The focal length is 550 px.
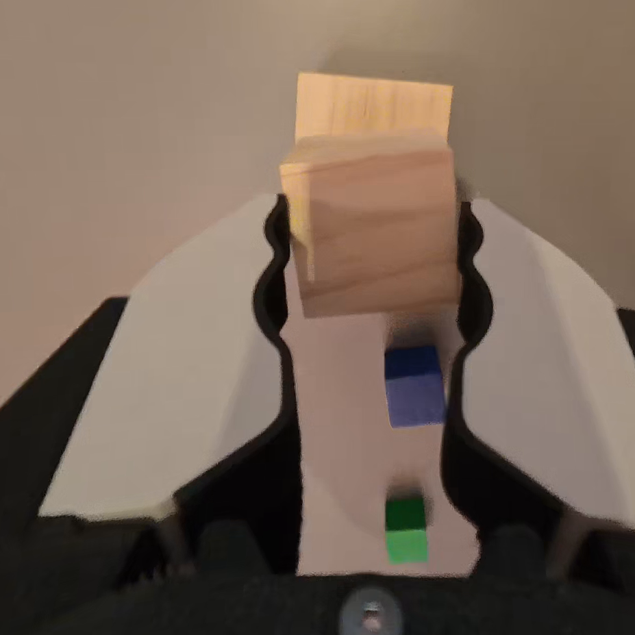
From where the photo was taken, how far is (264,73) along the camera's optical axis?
216 millimetres

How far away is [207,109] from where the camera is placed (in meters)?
0.225

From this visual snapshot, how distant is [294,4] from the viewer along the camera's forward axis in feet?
0.668

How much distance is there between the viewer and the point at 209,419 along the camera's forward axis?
7.6 centimetres

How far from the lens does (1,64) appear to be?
227mm

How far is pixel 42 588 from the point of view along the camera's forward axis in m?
0.063

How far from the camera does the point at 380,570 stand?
31.9 centimetres

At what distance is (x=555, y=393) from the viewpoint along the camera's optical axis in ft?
0.248

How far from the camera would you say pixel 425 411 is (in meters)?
0.245

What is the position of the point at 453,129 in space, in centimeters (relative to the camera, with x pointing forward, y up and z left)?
(21.6, 8.1, -5.8)

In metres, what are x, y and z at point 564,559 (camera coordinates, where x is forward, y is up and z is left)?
(0.067, -0.028, -0.030)

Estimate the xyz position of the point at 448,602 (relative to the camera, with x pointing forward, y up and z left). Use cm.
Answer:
(5.4, -2.5, -1.3)
